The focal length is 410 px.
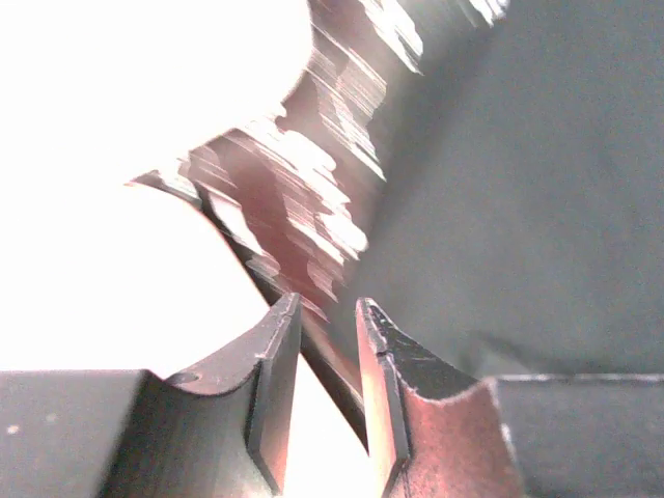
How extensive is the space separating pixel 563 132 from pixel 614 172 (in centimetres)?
3.9

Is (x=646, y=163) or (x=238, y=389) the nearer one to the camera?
(x=238, y=389)

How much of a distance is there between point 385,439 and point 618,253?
0.255 meters

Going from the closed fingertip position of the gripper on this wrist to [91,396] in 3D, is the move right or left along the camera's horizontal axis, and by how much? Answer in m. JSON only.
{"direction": "left", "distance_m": 0.017}

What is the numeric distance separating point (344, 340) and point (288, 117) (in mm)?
196

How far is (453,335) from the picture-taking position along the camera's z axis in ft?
1.044

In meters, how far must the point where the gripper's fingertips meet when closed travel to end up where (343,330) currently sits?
0.215

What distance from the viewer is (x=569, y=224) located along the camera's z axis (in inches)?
10.40

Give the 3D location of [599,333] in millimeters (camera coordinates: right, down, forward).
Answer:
(183, 56, 275)

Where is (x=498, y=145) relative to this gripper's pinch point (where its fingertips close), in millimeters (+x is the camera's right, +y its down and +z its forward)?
(112, -91, 119)

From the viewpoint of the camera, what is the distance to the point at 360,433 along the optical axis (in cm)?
38.1

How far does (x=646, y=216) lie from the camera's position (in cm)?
24.6

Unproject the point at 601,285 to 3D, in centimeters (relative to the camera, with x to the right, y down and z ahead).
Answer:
(17.8, 2.2, 26.7)

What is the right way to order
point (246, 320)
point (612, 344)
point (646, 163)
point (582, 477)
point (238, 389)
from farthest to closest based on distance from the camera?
point (246, 320)
point (612, 344)
point (646, 163)
point (238, 389)
point (582, 477)

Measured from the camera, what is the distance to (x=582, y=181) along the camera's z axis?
0.254m

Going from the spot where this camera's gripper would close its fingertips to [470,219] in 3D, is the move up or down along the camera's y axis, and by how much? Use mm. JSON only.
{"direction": "up", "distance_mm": 43}

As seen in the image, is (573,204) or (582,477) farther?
(573,204)

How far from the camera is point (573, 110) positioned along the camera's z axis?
0.806 ft

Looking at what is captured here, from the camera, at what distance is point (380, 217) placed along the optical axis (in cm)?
31.5

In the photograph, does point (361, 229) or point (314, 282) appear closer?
point (361, 229)

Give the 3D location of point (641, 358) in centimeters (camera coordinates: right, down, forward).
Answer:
(20.8, 7.1, 26.9)

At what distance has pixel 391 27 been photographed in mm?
273

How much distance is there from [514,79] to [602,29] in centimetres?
5.0

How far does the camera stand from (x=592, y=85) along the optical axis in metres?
0.238

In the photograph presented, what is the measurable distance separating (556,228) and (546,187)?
0.029m

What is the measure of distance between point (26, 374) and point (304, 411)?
1.181ft

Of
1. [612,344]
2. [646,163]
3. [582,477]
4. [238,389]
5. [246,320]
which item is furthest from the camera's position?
[246,320]
